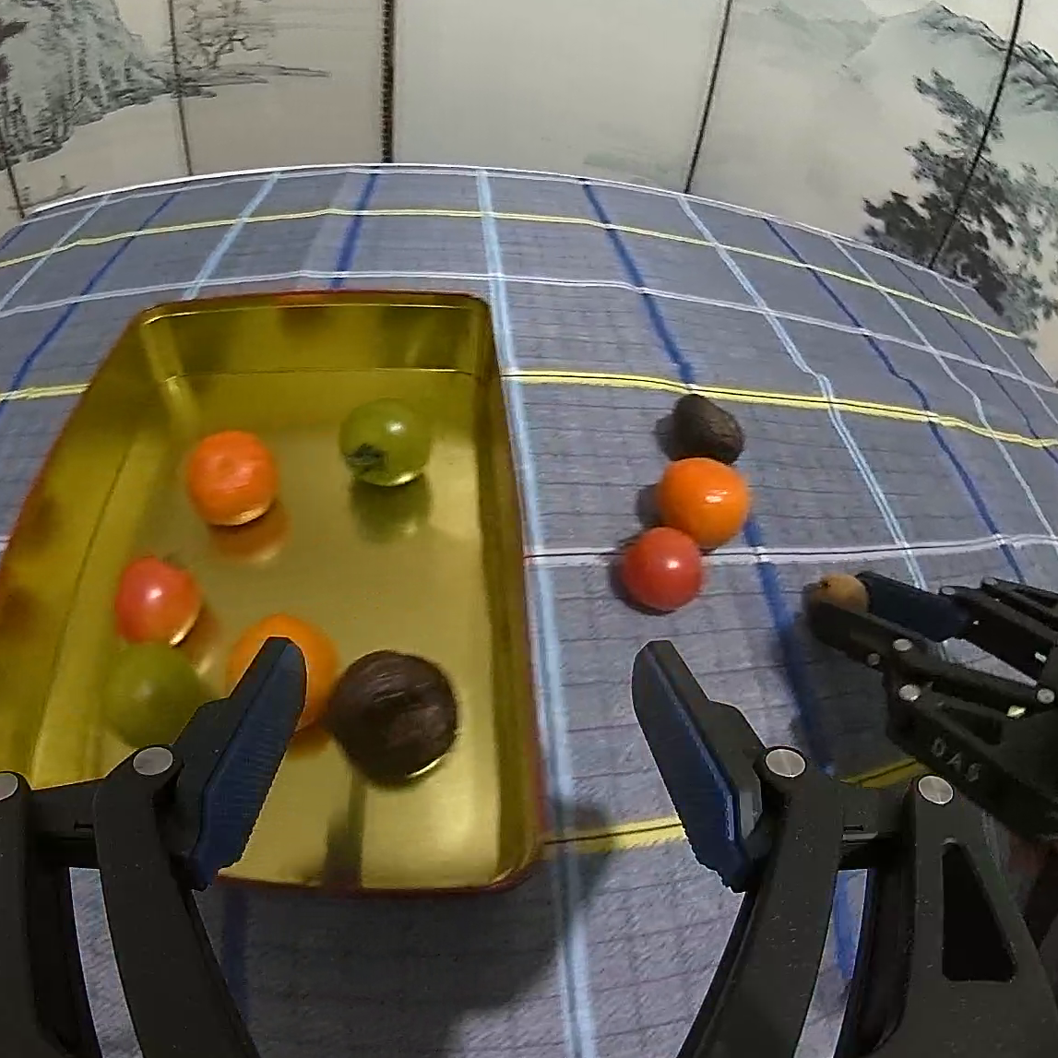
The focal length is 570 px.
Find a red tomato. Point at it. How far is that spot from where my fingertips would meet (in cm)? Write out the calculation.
Where the fingertips would meet: at (463, 644), depth ≈ 13.1 cm
Red tomato: at (660, 573), depth ≈ 19.3 cm
Forward = object depth - fingertip depth = 19.3 - 13.1 = 6.2 cm
Right of the fingertips ≈ 7.0 cm
Down from the fingertips ≈ -0.8 cm
Total distance = sqrt(forward^2 + right^2 + down^2) = sqrt(6.2^2 + 7.0^2 + (-0.8)^2) = 9.4 cm
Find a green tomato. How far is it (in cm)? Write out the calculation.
Position in the image: (384, 435)
Edge pixels: (340, 442), (431, 442)
Span in the image = 431 - 340 = 91 px
Actual span ≈ 3.6 cm
Depth = focal length * actual span / span in the image = 570 * 3.6 / 91 = 22.5 cm
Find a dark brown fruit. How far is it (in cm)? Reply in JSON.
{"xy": [395, 715], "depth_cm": 15.2}
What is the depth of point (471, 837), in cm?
15.5
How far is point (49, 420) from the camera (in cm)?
25.6
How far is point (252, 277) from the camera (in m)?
0.347
